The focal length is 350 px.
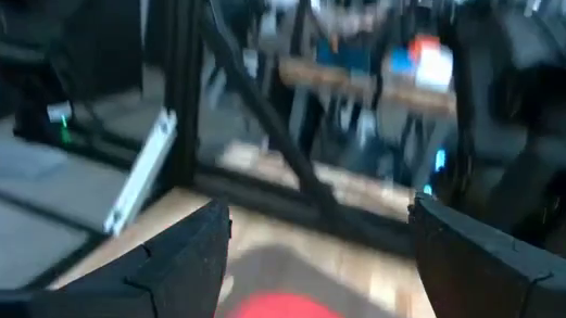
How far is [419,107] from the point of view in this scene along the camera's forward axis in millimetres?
1320

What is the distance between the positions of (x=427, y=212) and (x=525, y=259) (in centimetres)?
2.8

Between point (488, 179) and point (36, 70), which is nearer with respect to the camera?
point (488, 179)

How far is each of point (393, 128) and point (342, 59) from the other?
100.1 cm

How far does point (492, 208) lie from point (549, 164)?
3.7 cm

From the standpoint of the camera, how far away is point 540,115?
26.6 centimetres

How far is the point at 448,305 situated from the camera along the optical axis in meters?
0.08

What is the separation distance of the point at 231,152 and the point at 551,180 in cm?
48.2

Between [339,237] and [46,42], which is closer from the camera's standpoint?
[339,237]

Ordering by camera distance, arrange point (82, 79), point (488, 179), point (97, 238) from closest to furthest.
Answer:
point (488, 179), point (97, 238), point (82, 79)

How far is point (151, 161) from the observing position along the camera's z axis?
1.391 feet

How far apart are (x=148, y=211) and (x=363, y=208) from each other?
274 millimetres

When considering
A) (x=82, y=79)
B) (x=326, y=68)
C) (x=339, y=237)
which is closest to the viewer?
(x=339, y=237)

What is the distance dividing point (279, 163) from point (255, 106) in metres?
0.18

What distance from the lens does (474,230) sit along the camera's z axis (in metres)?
0.08

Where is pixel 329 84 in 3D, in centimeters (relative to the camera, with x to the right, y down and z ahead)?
(18.4, -29.5, 138.1)

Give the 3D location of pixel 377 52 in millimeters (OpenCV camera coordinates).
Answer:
(374, -421, 1379)

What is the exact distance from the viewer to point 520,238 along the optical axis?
0.17 meters

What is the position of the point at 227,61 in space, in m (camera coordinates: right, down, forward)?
(-0.063, -0.111, 0.401)

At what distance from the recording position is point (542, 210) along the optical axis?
16.5cm

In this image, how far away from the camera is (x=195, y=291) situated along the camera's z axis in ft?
0.25

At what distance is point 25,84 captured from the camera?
502mm

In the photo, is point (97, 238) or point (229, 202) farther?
point (229, 202)
